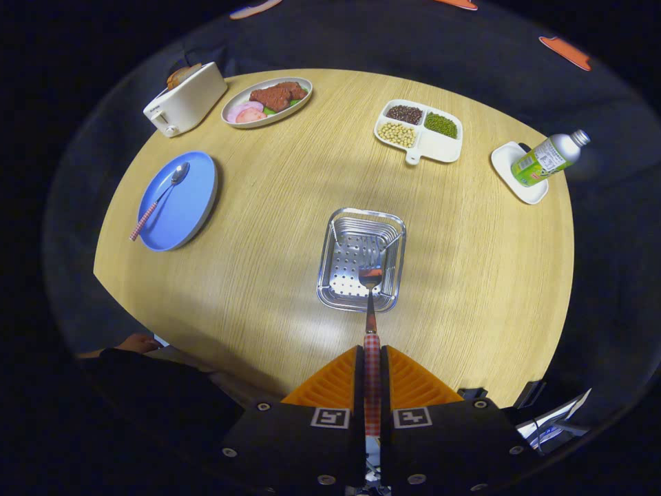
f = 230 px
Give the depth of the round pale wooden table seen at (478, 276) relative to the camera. 0.273 meters.
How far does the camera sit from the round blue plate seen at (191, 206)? 0.329 meters.
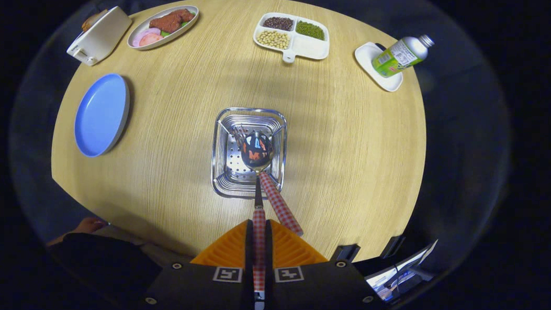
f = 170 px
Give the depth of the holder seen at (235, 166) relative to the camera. 0.258 meters.
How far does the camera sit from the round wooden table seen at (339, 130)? 0.285 meters.
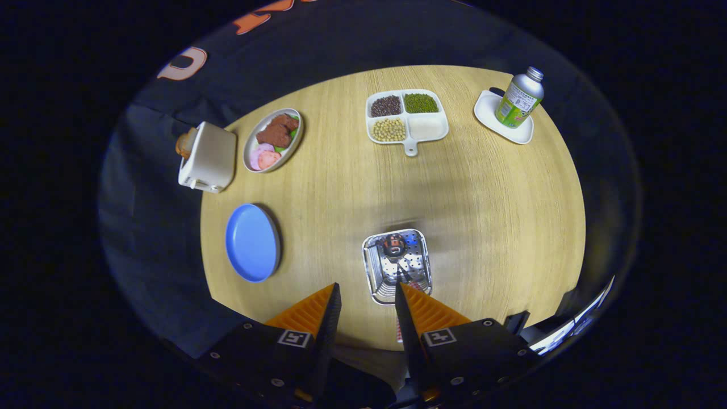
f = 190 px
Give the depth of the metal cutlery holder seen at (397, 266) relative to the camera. 0.278 meters.
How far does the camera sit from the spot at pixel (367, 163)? 0.328 meters.
